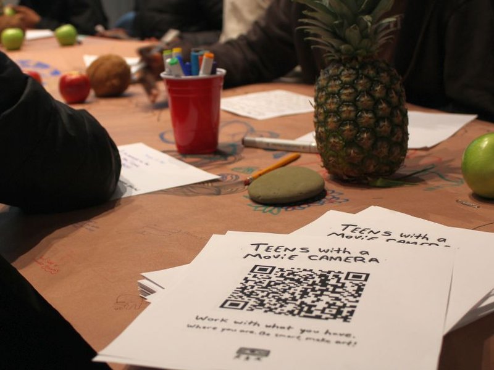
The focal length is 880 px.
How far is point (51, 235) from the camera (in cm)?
105.1
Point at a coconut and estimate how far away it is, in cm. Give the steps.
Pixel: (108, 75)
Endpoints: (100, 97), (117, 55)
Apparent size = √((117 - 100)² + (97 - 55)²) = 45 px
True size ≈ 8.8 cm
Distance from the camera = focal length × true size / apparent size = 880 × 8.8 / 45 = 172.1 cm
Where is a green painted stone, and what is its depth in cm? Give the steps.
Pixel: (286, 185)
Endpoints: (248, 191), (323, 180)
Apparent size = √((323 - 248)² + (191 - 180)²) = 76 px
True size ≈ 9.7 cm
Distance from the camera = focal length × true size / apparent size = 880 × 9.7 / 76 = 112.3 cm
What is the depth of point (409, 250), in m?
0.929
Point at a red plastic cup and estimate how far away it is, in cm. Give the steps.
Pixel: (195, 111)
Endpoints: (194, 76), (196, 153)
Apparent size = √((196 - 194)² + (153 - 76)²) = 77 px
True size ≈ 11.5 cm
Distance from the camera = focal length × true size / apparent size = 880 × 11.5 / 77 = 131.4 cm
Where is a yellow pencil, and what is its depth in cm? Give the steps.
Pixel: (272, 167)
Endpoints: (244, 182), (299, 153)
Apparent size = √((299 - 244)² + (182 - 153)²) = 62 px
True size ≈ 8.8 cm
Distance from the camera = focal length × true size / apparent size = 880 × 8.8 / 62 = 124.9 cm
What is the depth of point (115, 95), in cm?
175.1
